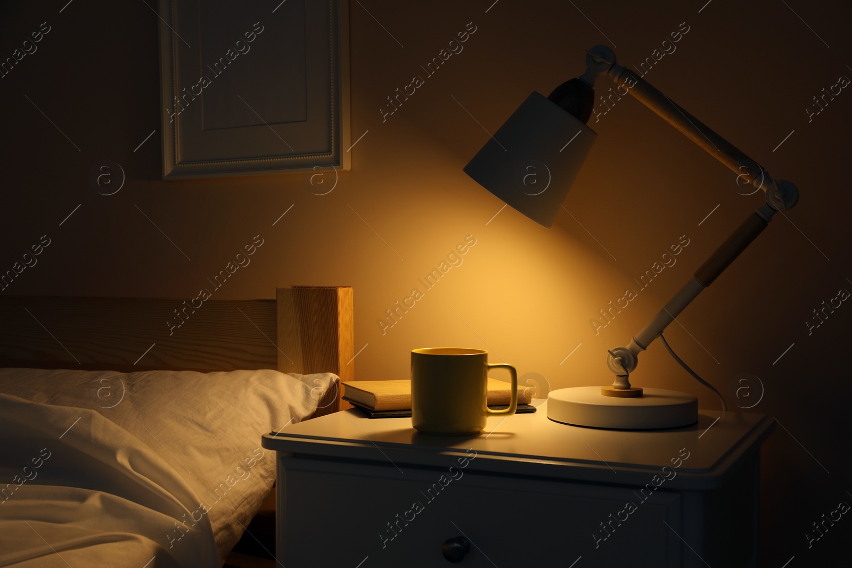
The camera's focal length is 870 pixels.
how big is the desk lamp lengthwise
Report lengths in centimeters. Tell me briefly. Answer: About 41.4 centimetres, I think.
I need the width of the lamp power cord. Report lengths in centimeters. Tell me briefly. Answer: 0.6 centimetres, roughly.
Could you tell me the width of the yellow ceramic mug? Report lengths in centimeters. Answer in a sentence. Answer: It measures about 11.2 centimetres.
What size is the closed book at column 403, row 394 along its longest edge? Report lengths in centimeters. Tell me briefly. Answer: Roughly 22.6 centimetres at its longest.
